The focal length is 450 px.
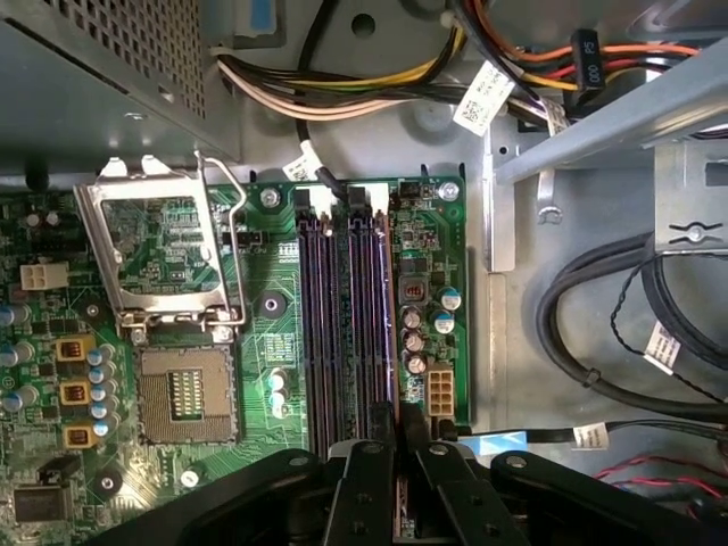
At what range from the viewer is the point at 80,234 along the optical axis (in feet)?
0.599

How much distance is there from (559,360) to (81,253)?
0.205m

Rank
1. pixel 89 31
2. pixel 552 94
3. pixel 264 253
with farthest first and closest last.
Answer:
pixel 264 253 → pixel 552 94 → pixel 89 31

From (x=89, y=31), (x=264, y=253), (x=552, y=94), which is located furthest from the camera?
(x=264, y=253)

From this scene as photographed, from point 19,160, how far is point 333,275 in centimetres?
12.4

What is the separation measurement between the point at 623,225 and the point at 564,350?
61 mm

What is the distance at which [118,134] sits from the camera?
132mm

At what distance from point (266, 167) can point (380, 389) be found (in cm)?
10.3

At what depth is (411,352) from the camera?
178 millimetres

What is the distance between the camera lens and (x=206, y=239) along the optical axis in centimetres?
16.4

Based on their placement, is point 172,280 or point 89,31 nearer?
point 89,31

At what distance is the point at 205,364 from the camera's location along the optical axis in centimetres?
18.6

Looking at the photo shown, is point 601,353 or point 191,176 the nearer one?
point 191,176

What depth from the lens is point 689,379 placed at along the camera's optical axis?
196 millimetres

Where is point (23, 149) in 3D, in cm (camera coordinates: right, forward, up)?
(-11.3, 14.7, 4.2)

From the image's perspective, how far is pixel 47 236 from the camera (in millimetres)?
180

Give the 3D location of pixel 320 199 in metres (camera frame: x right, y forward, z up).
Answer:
(-0.016, 0.166, 0.029)

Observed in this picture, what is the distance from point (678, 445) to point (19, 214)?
0.992ft

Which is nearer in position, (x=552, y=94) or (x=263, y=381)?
(x=552, y=94)

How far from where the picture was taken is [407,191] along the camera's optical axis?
0.179 metres

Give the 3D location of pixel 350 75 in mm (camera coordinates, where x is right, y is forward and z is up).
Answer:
(-6, 187, 85)

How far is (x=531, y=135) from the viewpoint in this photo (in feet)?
0.603

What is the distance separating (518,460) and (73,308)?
179mm
